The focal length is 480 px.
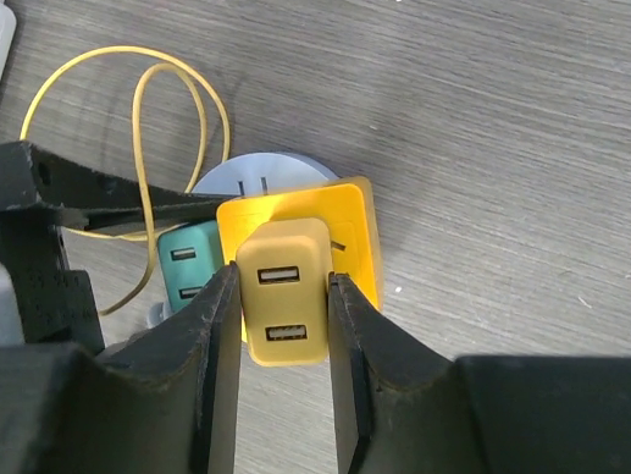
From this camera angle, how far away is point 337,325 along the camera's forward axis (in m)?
0.106

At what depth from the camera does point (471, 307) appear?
268 millimetres

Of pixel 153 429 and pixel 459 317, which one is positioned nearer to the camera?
pixel 153 429

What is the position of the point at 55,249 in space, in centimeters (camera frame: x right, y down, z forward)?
(-10.2, 0.5, 18.4)

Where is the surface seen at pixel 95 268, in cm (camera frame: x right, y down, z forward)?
(-14.7, 2.1, 31.3)

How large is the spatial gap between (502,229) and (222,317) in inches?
7.62

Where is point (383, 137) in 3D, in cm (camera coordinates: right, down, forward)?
(3.7, -5.3, 25.7)

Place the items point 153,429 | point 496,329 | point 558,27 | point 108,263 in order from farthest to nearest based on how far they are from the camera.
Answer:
1. point 108,263
2. point 496,329
3. point 558,27
4. point 153,429

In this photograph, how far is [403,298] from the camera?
27.5 centimetres

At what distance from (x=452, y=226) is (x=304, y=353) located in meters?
0.144

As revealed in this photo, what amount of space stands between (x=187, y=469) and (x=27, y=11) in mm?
320

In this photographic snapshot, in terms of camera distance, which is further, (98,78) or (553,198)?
(98,78)

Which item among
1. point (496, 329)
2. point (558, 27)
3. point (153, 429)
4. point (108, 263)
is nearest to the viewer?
point (153, 429)

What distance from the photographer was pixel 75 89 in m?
0.288

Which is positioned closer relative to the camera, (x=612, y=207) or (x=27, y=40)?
(x=612, y=207)

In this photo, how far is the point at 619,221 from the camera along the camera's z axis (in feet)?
0.797

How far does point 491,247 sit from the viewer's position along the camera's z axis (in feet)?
0.849

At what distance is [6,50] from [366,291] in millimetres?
270

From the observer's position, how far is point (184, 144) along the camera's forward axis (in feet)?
0.923

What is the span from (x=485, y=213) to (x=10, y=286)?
0.221 metres

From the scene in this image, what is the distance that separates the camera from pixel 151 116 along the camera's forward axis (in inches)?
11.08

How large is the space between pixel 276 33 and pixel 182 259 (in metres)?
0.133

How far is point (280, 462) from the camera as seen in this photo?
0.318 metres
